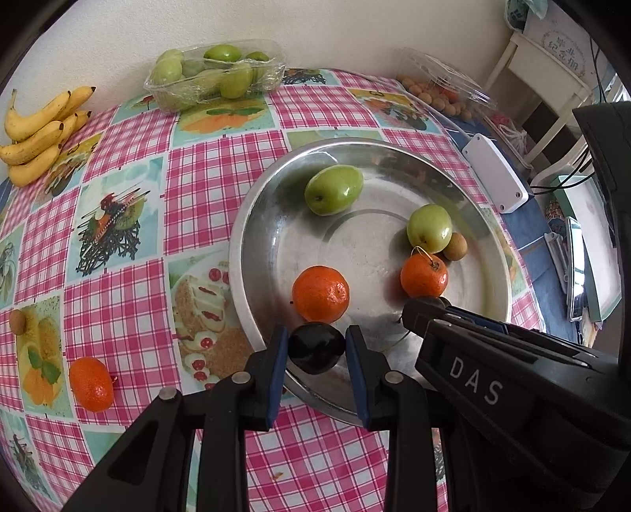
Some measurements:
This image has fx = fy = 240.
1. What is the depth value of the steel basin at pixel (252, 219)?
15.5 cm
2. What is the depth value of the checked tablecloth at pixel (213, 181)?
19.3 cm
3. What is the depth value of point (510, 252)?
22.9 cm
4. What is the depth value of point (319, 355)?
11.4 cm
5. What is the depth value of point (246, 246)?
14.8 cm
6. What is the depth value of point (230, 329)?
15.5 cm
